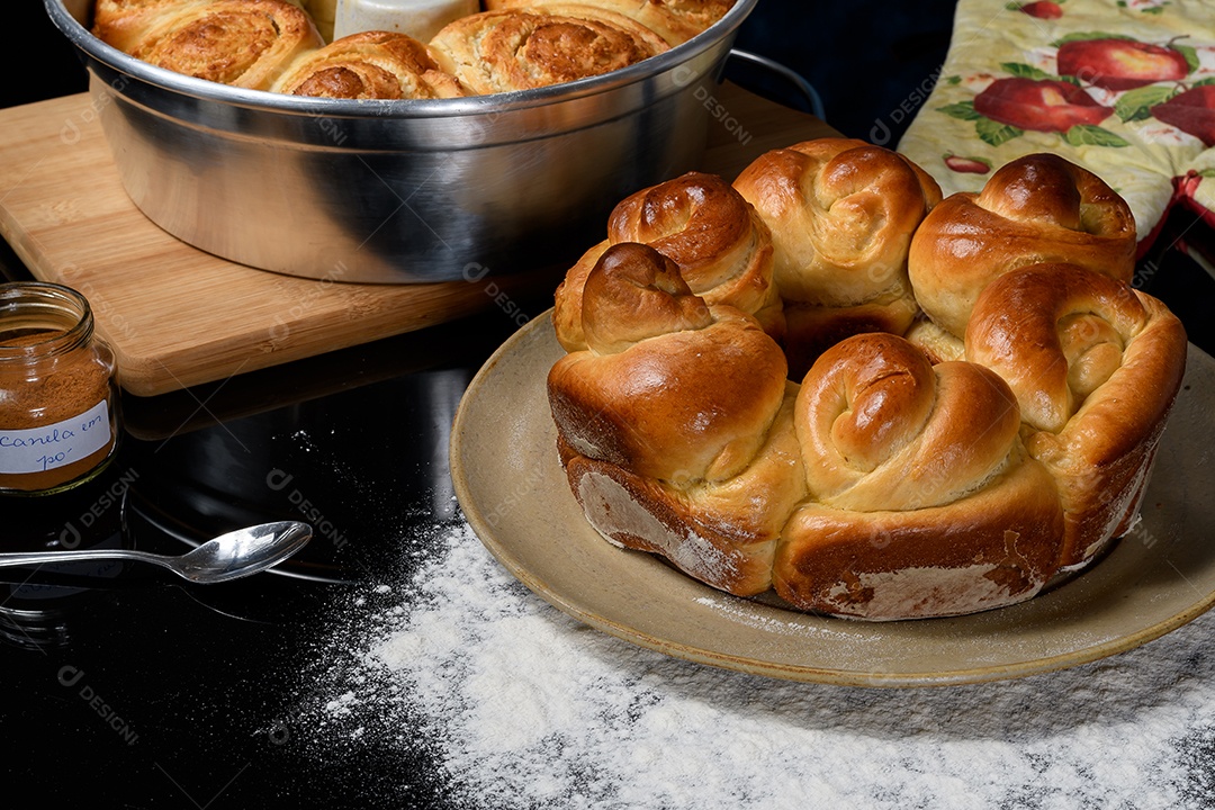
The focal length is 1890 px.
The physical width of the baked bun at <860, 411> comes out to 215 mm.
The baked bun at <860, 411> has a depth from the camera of 650 mm.
